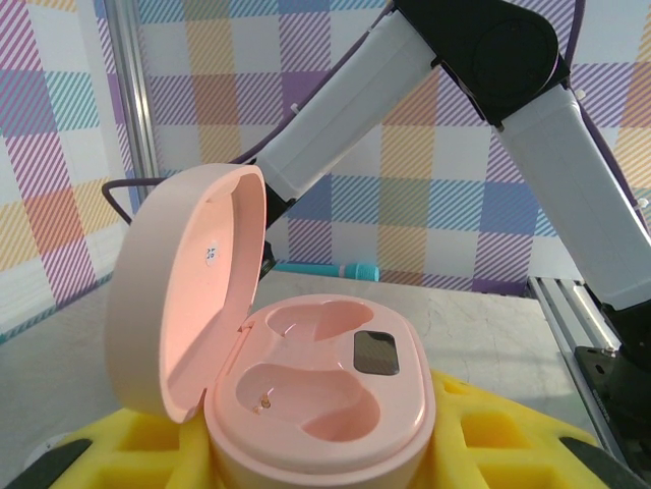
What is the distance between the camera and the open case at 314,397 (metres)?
About 0.074 metres
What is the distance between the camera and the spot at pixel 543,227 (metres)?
About 0.660 metres
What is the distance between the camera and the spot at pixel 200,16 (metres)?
About 0.691 metres
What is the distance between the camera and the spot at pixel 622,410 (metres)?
About 0.383 metres
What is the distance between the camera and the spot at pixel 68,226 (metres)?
About 0.661 metres
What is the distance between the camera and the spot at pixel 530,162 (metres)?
About 0.312 metres
